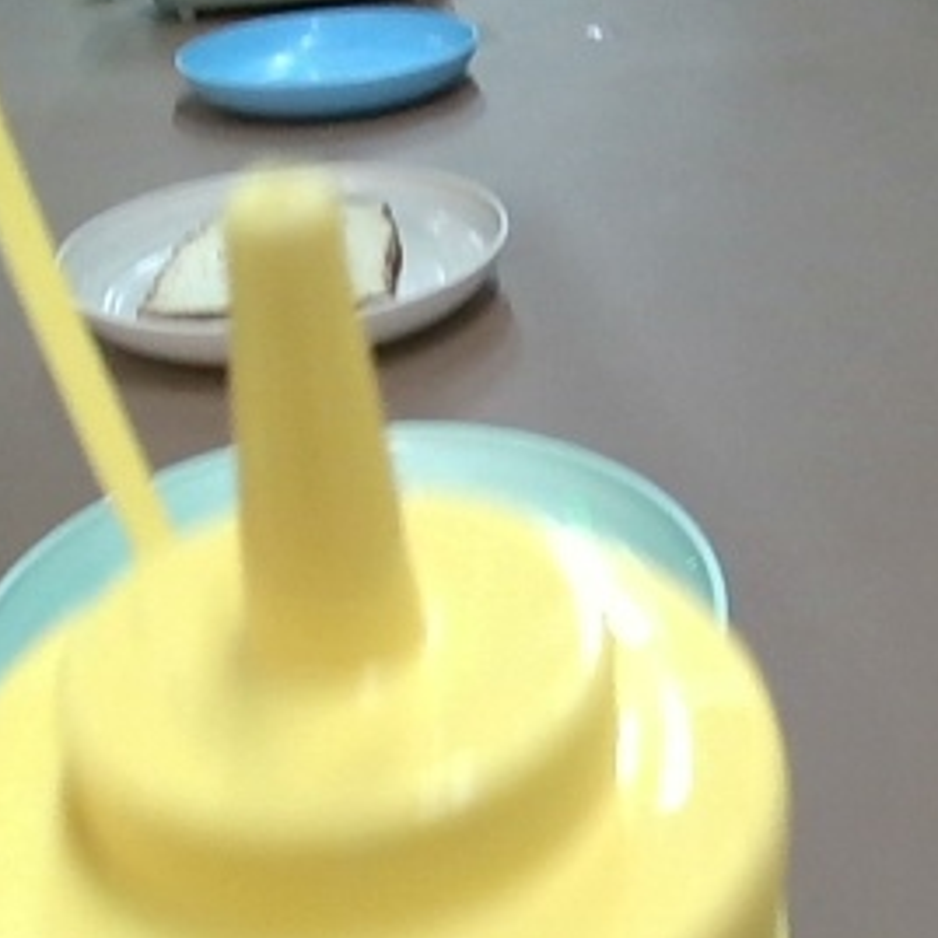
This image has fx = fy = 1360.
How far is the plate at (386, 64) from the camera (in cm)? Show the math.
True size ≈ 19.4 cm
Opposite edges: (176, 63), (467, 63)
Apparent size = 467 - 176 = 291 px
Depth = focal length * true size / apparent size = 1360 * 19.4 / 291 = 90.7 cm
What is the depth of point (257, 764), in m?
0.080
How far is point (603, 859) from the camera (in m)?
0.082
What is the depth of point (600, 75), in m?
0.877
